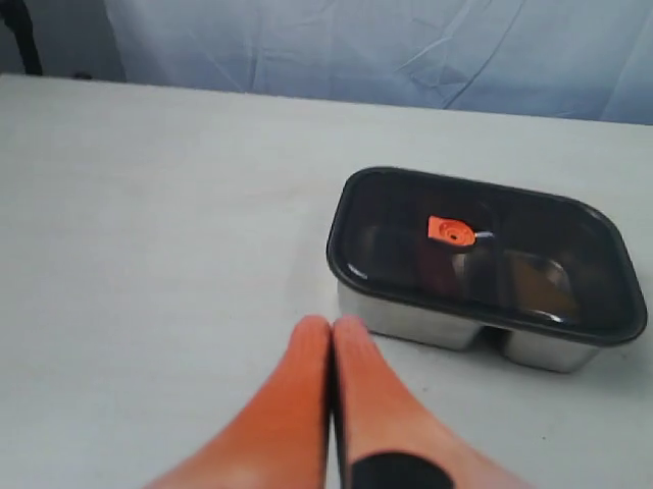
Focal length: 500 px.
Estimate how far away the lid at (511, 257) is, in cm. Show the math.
Real size ~ 22.2 cm
Edges: (333, 222), (637, 282)
Size in pixels = sqrt((637 - 333)**2 + (282 - 222)**2) = 310 px
Distance from the camera = focal length * real size / size in pixels = 500 * 22.2 / 310 = 35.8 cm
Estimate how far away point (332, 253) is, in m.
0.356
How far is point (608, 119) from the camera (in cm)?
75.3
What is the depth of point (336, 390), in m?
0.100
